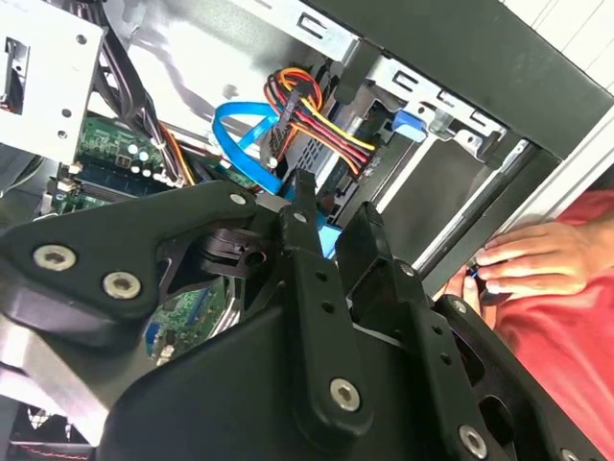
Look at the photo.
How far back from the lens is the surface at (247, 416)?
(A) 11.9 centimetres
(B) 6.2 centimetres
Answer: B
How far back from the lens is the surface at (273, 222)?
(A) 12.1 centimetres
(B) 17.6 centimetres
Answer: A
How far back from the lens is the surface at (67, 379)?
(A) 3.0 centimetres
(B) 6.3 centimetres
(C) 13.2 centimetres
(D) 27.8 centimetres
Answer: B
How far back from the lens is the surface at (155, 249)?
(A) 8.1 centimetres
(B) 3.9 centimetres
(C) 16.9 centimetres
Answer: A
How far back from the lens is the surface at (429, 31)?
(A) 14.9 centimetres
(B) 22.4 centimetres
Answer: A
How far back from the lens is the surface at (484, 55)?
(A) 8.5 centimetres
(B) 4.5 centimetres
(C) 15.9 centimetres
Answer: C
